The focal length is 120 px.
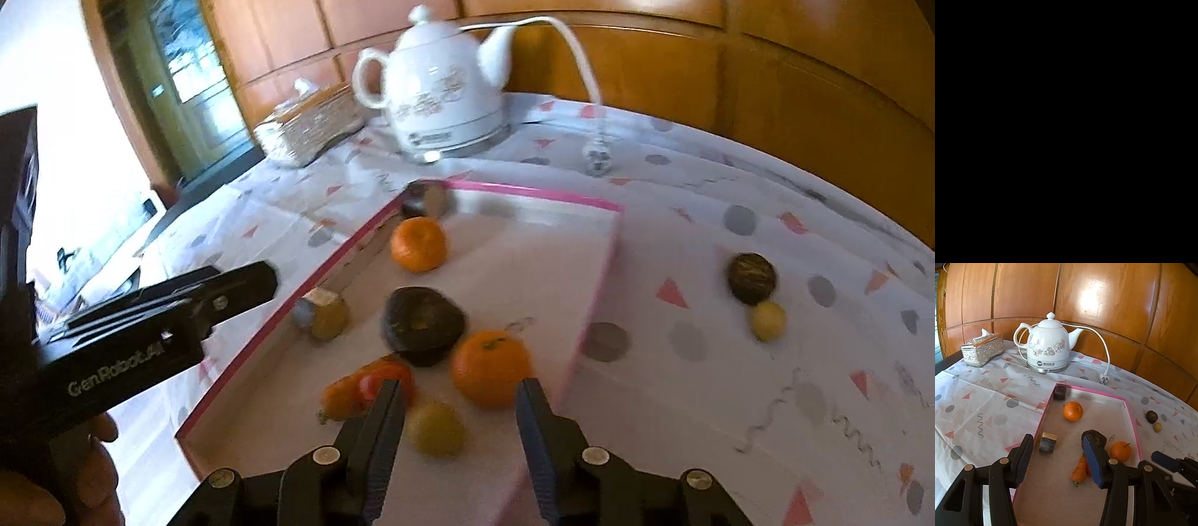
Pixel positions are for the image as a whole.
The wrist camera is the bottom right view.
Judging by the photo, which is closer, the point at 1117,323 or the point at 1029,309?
the point at 1117,323

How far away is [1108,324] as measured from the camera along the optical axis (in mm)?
410

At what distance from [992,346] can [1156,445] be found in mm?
651

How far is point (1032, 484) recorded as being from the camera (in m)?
0.14

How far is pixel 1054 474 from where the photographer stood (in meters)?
0.16

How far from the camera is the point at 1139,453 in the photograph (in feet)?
0.58

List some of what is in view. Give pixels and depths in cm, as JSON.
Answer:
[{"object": "patterned tablecloth", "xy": [978, 404], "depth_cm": 24.5}, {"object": "silver tissue box", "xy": [983, 350], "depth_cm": 37.9}, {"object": "pink-rimmed tray", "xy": [1099, 411], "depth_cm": 28.6}, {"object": "white electric kettle", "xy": [1048, 350], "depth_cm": 35.5}, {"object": "carrot", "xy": [1079, 471], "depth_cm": 15.4}]

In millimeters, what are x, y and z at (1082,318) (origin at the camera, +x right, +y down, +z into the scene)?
(67, -305, 427)

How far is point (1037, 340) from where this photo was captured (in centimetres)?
34.7

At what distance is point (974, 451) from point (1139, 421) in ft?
1.26

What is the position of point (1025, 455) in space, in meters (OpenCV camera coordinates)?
(-0.031, 0.046, 0.083)

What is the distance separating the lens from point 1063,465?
0.17 metres

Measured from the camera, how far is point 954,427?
0.580ft

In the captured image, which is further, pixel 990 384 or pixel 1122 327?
pixel 1122 327

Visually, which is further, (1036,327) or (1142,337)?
(1142,337)

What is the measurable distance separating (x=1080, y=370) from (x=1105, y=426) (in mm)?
248

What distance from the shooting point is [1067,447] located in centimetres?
20.1

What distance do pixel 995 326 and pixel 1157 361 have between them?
2.734ft
